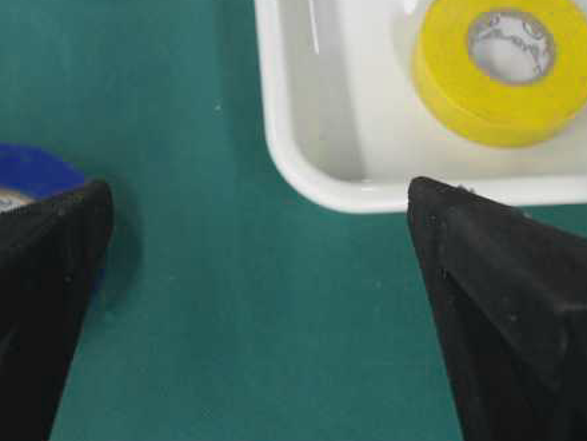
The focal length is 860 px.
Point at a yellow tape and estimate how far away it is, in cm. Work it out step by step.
Pixel: (491, 111)
Endpoints: (430, 10), (579, 109)
Size in pixels = sqrt((579 - 430)**2 + (109 - 10)**2) = 179 px
Actual size ~ 7.2 cm
Depth = focal length * actual size / size in pixels = 860 * 7.2 / 179 = 34.6 cm
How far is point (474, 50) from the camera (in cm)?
36.2
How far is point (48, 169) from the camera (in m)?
0.319
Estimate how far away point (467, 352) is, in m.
0.124
